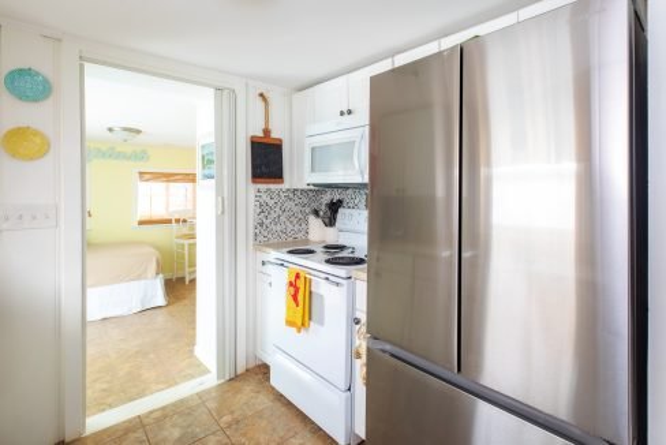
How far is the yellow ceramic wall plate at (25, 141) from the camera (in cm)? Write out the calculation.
Endpoints: (0, 143), (50, 143)
True size ≈ 24.0 cm
Size in pixels = 50 - 0 = 50 px
Focal length ≈ 350 px
Depth = focal length × true size / size in pixels = 350 × 24.0 / 50 = 168.0 cm
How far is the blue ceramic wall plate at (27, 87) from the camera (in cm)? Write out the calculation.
Endpoints: (4, 84), (51, 84)
True size ≈ 22.5 cm
Size in pixels = 51 - 4 = 47 px
Depth = focal length × true size / size in pixels = 350 × 22.5 / 47 = 167.6 cm
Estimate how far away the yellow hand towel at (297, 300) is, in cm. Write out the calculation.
Endpoints: (299, 269), (297, 332)
True size ≈ 35.6 cm
Size in pixels = √((299 - 297)² + (332 - 269)²) = 63 px
Depth = focal length × true size / size in pixels = 350 × 35.6 / 63 = 197.8 cm
